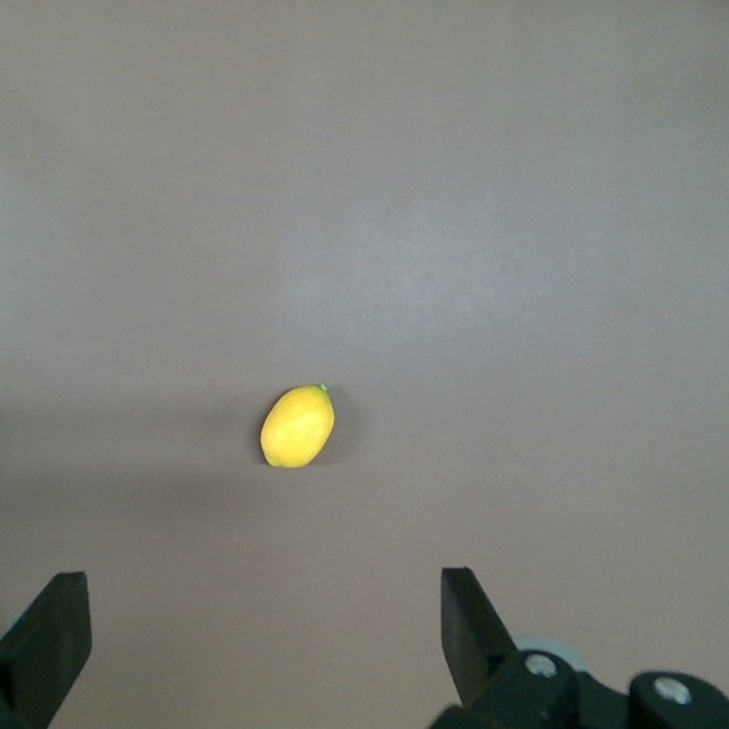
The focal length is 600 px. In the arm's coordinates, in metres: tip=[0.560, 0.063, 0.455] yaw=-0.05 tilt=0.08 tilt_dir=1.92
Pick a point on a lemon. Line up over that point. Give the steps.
Lemon: pixel (297, 427)
Spot straight below the gripper: (305, 405)
Offset right in the picture ~ -0.008 m
Offset up in the picture ~ -0.019 m
Picture right, in the arm's axes = (cos(yaw), sin(yaw)) = (cos(-0.05), sin(-0.05)) = (0.999, -0.050)
Picture up, in the arm's axes = (-sin(yaw), cos(yaw)) = (0.050, 0.999)
Move = offset right * picture right + offset up * picture up = -0.008 * (0.999, -0.050) + (-0.019) * (0.050, 0.999) = (-0.009, -0.019) m
New position = tip + move = (0.560, 0.063) + (-0.009, -0.019) = (0.551, 0.044) m
Distance to move = sqrt((-0.009)**2 + (-0.019)**2) = 0.021 m
Lined up already (within 0.02 m)? 0.021 >= 0.02, so no
